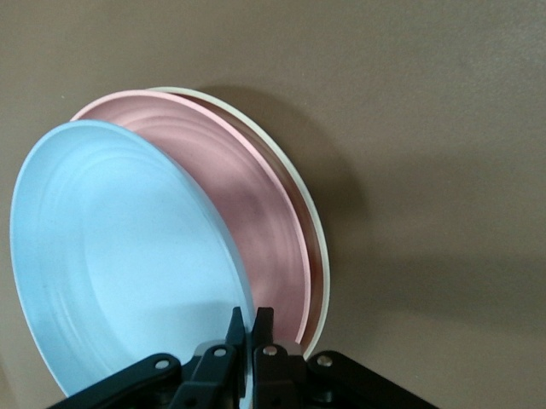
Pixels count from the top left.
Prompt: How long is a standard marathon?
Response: About 42.2 kilometres

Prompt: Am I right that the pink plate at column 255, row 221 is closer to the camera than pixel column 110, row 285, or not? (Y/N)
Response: Y

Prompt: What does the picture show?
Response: It shows a black gripper at the edge of three overlapping plates in blue, pink and cream on a plain surface.

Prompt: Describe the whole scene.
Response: Three round plates, light blue, pink and cream, overlap one another on a plain brownish-grey surface. The blue one is in front, and shadows fall to the right of the stack. A black gripper reaches in from the bottom edge.

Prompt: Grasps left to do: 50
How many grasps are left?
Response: 50 grasps

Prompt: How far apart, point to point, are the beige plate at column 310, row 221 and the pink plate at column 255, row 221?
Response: Around 36 mm, point to point.

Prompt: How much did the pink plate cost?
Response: I can't tell its price from a photo.

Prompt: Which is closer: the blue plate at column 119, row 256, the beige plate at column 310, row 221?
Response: The beige plate, it seems.

